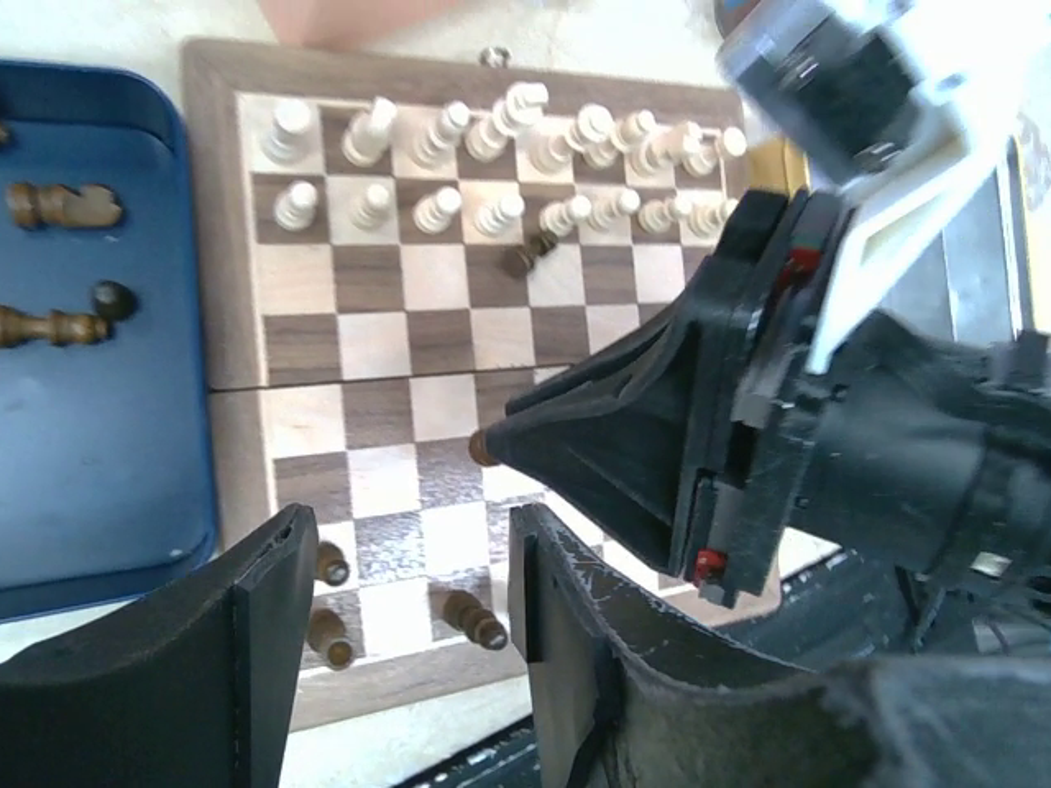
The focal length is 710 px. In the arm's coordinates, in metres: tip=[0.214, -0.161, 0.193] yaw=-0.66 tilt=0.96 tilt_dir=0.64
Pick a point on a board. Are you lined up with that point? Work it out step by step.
Board: pixel (378, 332)
Spot straight below the gripper: (304, 488)
Gap right in the picture ≈ 0.029 m
Gap up in the picture ≈ 0.067 m
Picture right, in the arm's axes = (cos(yaw), sin(yaw)) = (cos(-0.66), sin(-0.66)) = (0.790, -0.613)
Picture up, in the arm's axes = (-sin(yaw), cos(yaw)) = (0.613, 0.790)
Move = gap right · picture right + gap up · picture up = 0.029 · (0.790, -0.613) + 0.067 · (0.613, 0.790) = (0.064, 0.035) m
New position = tip + move = (0.214, -0.161) + (0.064, 0.035) = (0.278, -0.126) m
Length of the move = √(0.064² + 0.035²) = 0.073 m
Lined up (within 0.02 m)? 0.073 ≥ 0.02, so no
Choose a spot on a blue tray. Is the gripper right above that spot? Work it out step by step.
Blue tray: pixel (5, 496)
Spot straight below the gripper: (304, 488)
Gap right in the picture ≈ -0.112 m
Gap up in the picture ≈ -0.004 m
Picture right, in the arm's axes = (cos(yaw), sin(yaw)) = (cos(-0.66), sin(-0.66)) = (0.790, -0.613)
Picture up, in the arm's axes = (-sin(yaw), cos(yaw)) = (0.613, 0.790)
Move = gap right · picture right + gap up · picture up = -0.112 · (0.790, -0.613) + (-0.004) · (0.613, 0.790) = (-0.091, 0.065) m
New position = tip + move = (0.214, -0.161) + (-0.091, 0.065) = (0.123, -0.096) m
Length of the move = √((-0.091)² + 0.065²) = 0.112 m
Lined up (within 0.02 m)? 0.112 ≥ 0.02, so no
